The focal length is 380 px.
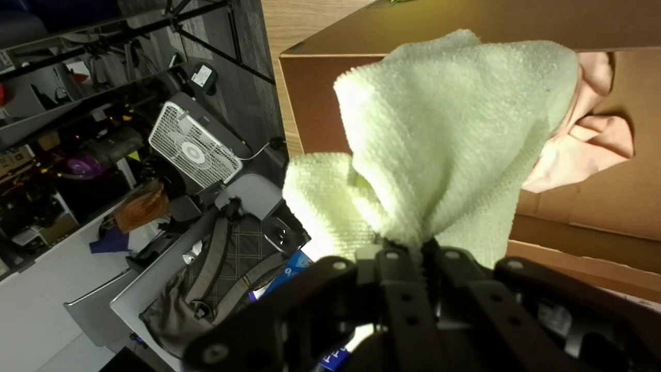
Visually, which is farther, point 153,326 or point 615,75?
point 153,326

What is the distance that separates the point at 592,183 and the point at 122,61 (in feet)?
10.24

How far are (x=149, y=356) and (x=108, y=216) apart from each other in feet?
3.74

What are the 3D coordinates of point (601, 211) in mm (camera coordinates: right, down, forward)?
(401, 34, 563)

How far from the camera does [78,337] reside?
11.090 ft

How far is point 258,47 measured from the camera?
1704 mm

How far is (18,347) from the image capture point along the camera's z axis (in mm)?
2968

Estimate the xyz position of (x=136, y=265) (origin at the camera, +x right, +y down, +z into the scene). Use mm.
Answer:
(-1042, 414, 2019)

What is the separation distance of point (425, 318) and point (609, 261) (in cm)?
55.0

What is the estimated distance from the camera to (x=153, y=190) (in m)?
2.72

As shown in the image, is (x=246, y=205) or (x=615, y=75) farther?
(x=246, y=205)

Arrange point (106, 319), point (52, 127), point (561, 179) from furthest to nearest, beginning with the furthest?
point (106, 319) > point (52, 127) > point (561, 179)

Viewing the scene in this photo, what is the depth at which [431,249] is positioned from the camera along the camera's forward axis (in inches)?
5.41

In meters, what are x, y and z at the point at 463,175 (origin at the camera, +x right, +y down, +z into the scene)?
(0.053, -0.005, 0.152)

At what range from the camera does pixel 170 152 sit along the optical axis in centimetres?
236.3

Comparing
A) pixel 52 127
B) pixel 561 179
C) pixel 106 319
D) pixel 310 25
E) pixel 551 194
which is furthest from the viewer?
pixel 106 319

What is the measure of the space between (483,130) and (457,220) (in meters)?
0.04

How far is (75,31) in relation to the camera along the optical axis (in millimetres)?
1591

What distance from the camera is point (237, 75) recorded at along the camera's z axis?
1882mm

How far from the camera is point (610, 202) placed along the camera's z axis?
54.9cm

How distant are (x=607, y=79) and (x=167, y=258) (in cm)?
149.6

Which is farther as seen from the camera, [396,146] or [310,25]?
[310,25]

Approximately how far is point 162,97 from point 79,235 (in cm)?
173.6
